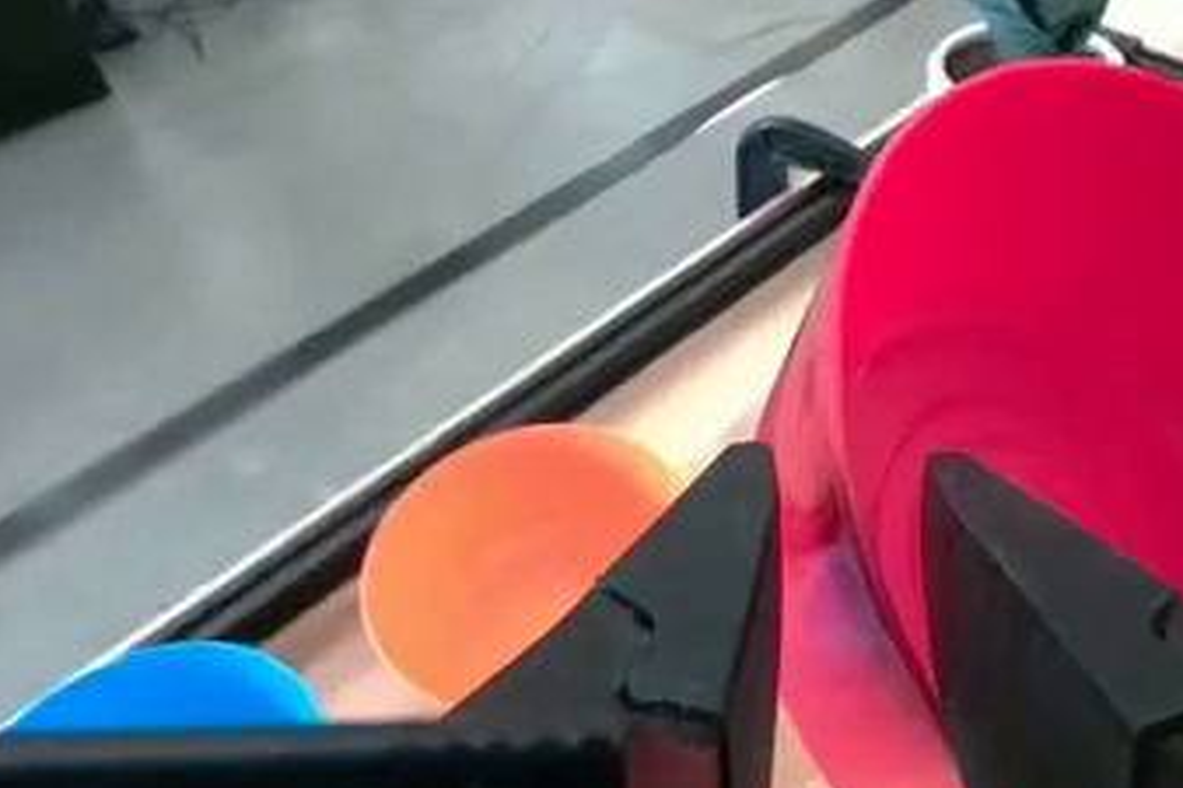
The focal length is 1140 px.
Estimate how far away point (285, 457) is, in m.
1.685
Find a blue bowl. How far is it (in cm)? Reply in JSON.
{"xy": [180, 688], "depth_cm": 36.7}
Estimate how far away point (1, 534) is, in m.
1.612
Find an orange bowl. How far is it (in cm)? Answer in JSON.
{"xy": [530, 506], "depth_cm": 43.9}
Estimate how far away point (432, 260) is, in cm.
201.2
